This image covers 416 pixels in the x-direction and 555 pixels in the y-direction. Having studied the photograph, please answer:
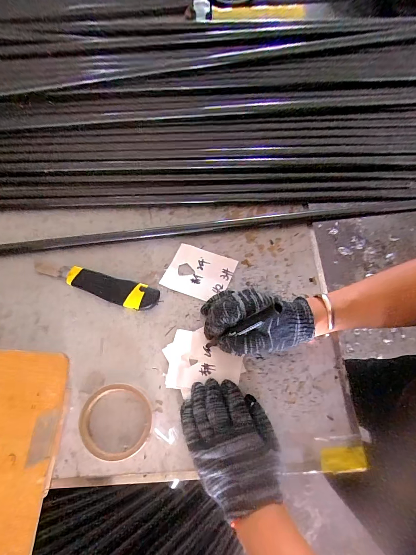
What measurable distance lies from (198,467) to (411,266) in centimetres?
34.9

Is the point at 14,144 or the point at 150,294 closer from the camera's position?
the point at 150,294

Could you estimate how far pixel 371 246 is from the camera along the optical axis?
1.40 meters

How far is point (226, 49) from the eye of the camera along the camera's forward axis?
0.56 m

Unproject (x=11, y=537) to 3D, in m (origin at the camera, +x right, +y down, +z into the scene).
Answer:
(-0.162, 0.213, 0.192)

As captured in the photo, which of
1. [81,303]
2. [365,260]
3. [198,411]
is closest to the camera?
[198,411]

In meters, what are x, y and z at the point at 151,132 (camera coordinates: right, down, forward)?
(-0.096, -0.231, 0.521)

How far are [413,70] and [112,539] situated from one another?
3.387ft

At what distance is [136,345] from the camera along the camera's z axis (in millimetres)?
383

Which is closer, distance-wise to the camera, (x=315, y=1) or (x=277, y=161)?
(x=277, y=161)

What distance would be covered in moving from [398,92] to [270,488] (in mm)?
655

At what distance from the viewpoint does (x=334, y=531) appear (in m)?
0.91

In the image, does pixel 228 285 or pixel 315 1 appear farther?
pixel 315 1

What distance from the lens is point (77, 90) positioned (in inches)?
20.99

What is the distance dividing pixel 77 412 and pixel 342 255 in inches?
53.29

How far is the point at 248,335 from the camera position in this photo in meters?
0.33

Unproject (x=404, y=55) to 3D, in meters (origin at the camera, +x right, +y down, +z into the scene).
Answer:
(0.336, -0.367, 0.578)

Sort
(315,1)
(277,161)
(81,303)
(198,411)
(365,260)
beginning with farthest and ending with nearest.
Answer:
(365,260) → (315,1) → (277,161) → (81,303) → (198,411)

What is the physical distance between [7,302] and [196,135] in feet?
1.30

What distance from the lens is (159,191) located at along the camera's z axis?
19.26 inches

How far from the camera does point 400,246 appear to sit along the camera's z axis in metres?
1.36

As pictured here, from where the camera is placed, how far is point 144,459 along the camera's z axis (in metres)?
0.32

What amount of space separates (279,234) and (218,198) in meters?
0.11
